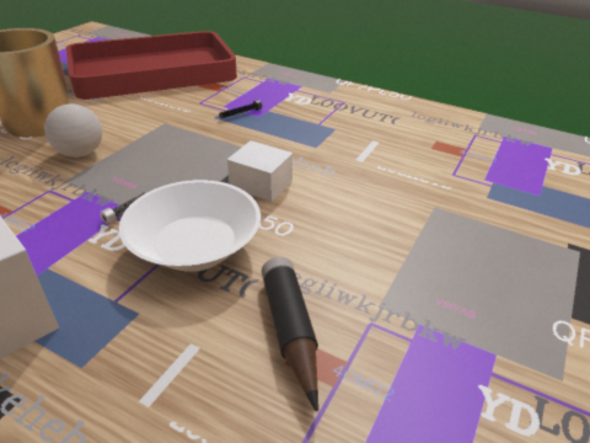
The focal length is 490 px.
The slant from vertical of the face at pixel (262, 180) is 0 degrees.
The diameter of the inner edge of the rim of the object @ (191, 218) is 7.7 centimetres.
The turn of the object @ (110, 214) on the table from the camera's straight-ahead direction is 39 degrees.
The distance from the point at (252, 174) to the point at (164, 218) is 6.7 centimetres.
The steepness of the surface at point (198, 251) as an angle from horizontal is 0 degrees.
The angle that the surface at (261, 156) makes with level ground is 0 degrees.
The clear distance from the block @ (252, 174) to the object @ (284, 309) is 7.6 centimetres.
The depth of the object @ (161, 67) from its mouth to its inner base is 1.7 centimetres.
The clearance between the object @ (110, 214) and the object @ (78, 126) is 7.0 centimetres.
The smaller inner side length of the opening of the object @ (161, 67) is 9.2 centimetres.
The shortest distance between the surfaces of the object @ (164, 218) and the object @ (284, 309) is 1.5 centimetres.
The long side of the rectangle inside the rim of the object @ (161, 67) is 15.1 centimetres.
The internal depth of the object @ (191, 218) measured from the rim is 1.7 centimetres.
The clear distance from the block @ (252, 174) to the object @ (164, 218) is 2.4 centimetres.
